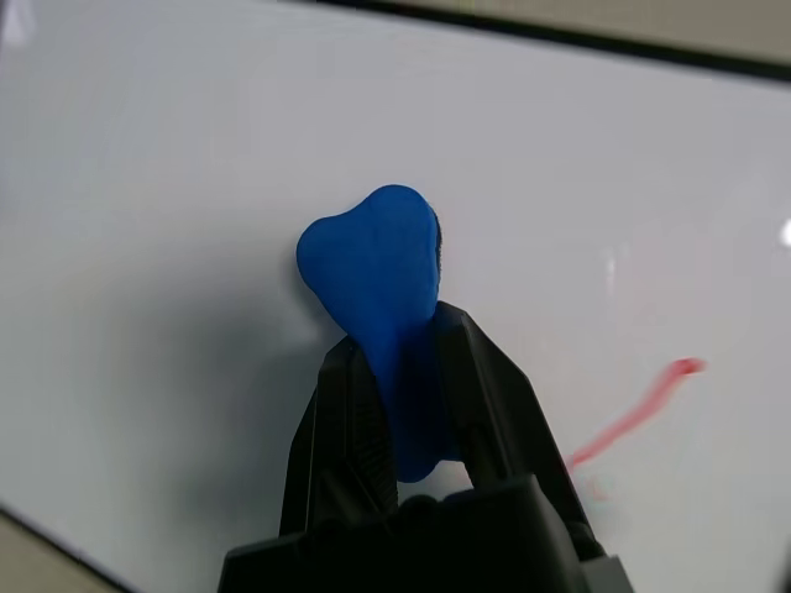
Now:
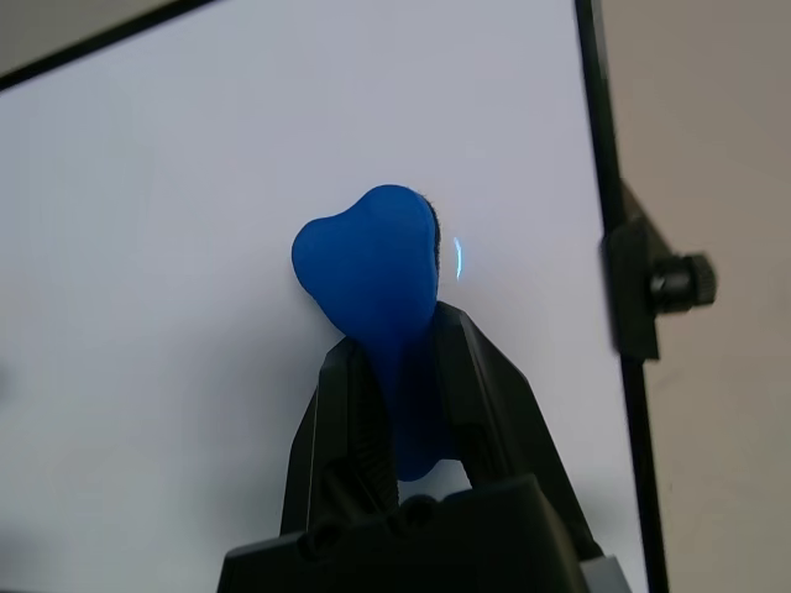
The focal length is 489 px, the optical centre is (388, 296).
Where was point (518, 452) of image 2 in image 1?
on the gripper
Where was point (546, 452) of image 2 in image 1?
on the gripper
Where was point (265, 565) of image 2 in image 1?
on the gripper
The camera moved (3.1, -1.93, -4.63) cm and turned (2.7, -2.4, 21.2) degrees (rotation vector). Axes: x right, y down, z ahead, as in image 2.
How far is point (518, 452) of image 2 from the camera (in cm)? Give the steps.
In image 1: it moves with the camera, so can't triangulate
Depth ≈ 8.1 cm
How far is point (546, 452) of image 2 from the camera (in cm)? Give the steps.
In image 1: it moves with the camera, so can't triangulate
Depth ≈ 8.4 cm
